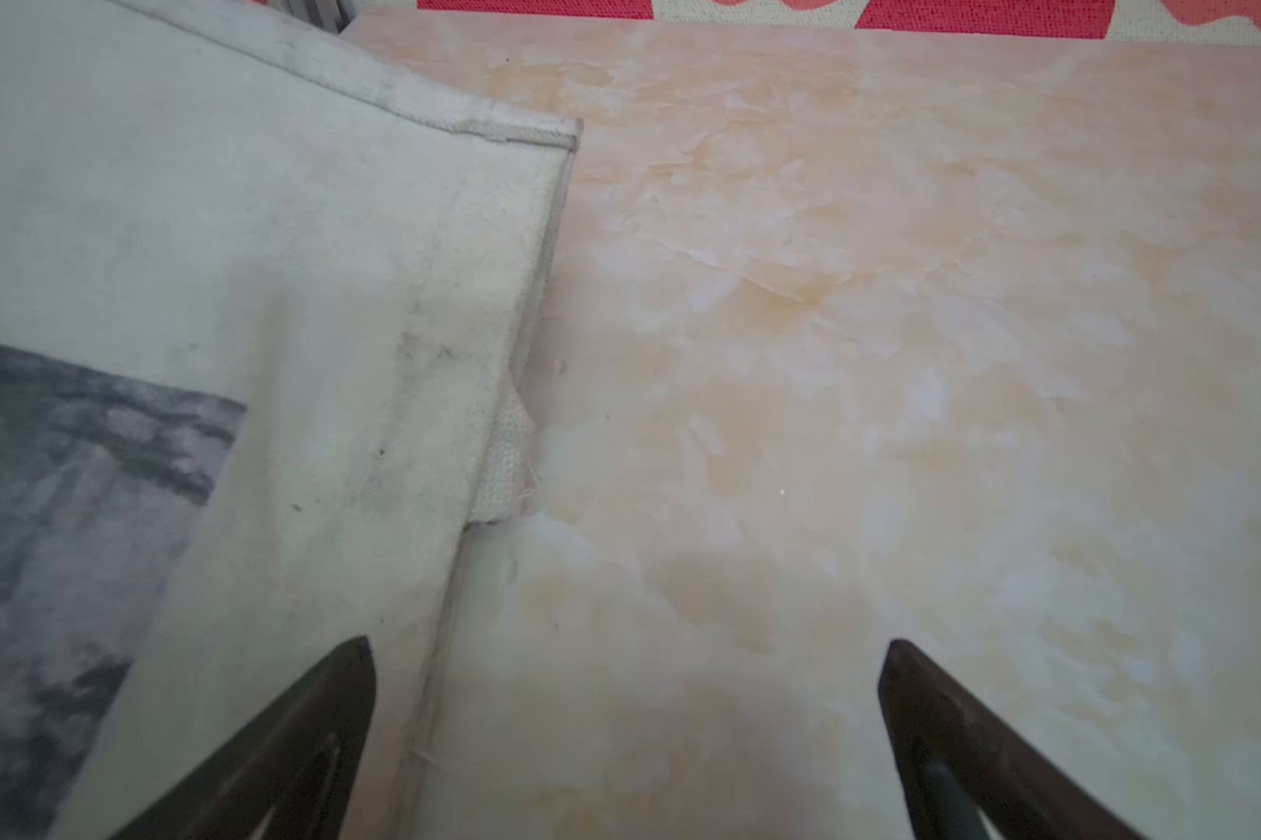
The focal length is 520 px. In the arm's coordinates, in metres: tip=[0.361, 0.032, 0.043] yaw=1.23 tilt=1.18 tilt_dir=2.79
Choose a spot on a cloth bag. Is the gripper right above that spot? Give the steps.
Cloth bag: at (170, 274)
Spot straight below the gripper: (622, 701)
Offset right in the picture ≈ -0.099 m
Offset up in the picture ≈ 0.065 m
Picture right, in the arm's axes = (cos(yaw), sin(yaw)) = (cos(1.23), sin(1.23)) = (0.334, 0.942)
Picture up, in the arm's axes = (-sin(yaw), cos(yaw)) = (-0.942, 0.334)
Move = offset right × picture right + offset up × picture up = -0.099 × (0.334, 0.942) + 0.065 × (-0.942, 0.334) = (-0.094, -0.072) m
Target = tip + move = (0.361, 0.032) + (-0.094, -0.072) = (0.267, -0.040) m
Length of the move = √((-0.094)² + (-0.072)²) = 0.118 m
Lined up (within 0.02 m)? 0.118 ≥ 0.02, so no
